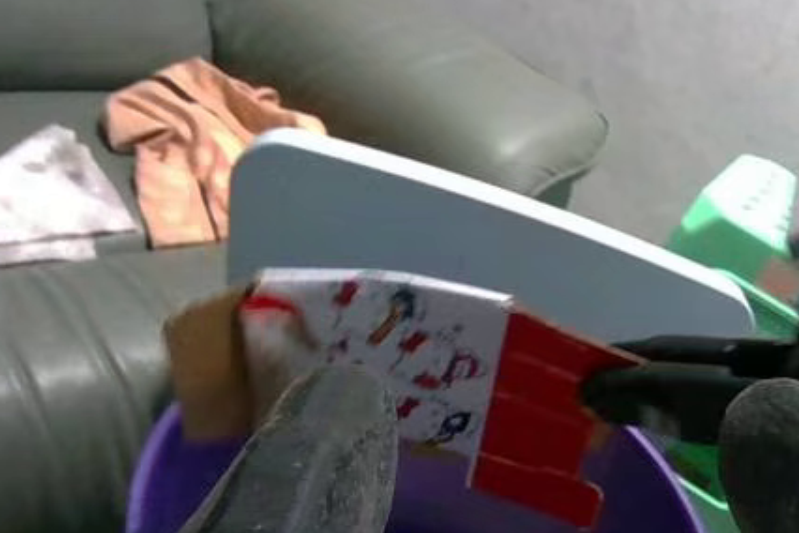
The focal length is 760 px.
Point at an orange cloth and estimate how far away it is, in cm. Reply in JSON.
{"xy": [186, 121], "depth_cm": 81.2}
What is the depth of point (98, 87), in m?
0.89
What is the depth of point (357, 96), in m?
0.88
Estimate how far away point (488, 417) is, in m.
0.32
